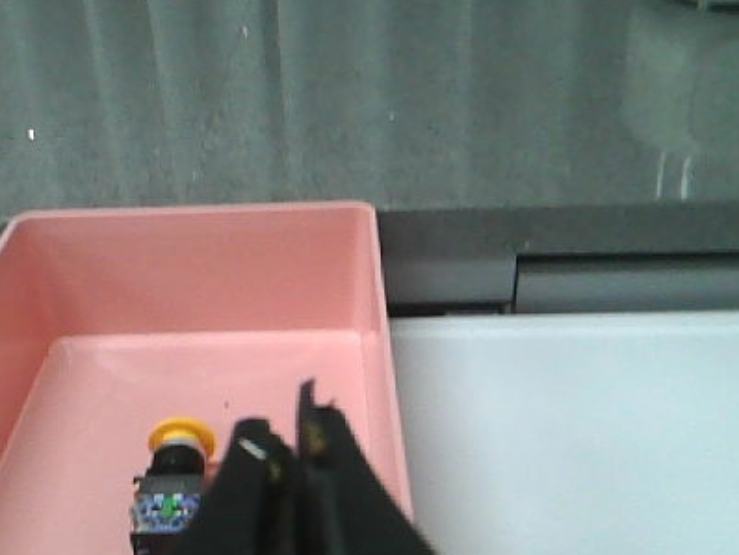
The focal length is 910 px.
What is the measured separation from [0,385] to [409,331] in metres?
0.276

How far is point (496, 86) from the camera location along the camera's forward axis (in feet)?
2.663

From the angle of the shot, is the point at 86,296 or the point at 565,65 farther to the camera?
the point at 565,65

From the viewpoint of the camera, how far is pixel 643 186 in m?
0.642

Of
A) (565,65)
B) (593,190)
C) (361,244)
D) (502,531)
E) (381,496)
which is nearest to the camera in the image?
(381,496)

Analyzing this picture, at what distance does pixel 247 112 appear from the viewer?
2.516 feet

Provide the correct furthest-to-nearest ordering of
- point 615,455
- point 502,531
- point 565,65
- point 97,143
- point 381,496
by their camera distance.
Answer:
point 565,65 > point 97,143 > point 615,455 > point 502,531 > point 381,496

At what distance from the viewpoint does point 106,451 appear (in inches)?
21.12

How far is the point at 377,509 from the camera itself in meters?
0.090

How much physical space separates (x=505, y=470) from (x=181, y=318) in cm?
24.0

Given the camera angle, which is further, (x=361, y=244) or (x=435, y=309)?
(x=435, y=309)

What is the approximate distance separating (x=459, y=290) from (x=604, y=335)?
101mm

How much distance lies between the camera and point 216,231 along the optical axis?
0.592 metres

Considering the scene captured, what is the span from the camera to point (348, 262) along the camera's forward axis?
61.3cm

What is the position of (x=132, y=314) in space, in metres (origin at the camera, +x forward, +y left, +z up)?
(0.625, 0.164, -0.026)

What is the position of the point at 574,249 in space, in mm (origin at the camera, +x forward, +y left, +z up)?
(640, -138, 19)

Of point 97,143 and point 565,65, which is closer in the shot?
point 97,143

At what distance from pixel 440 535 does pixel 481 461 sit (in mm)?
62

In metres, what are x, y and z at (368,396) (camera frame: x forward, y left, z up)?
(0.562, 0.001, -0.072)

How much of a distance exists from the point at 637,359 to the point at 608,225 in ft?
0.294

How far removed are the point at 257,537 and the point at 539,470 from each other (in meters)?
0.475

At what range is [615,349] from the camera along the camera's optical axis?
634 mm

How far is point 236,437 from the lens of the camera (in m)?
0.106
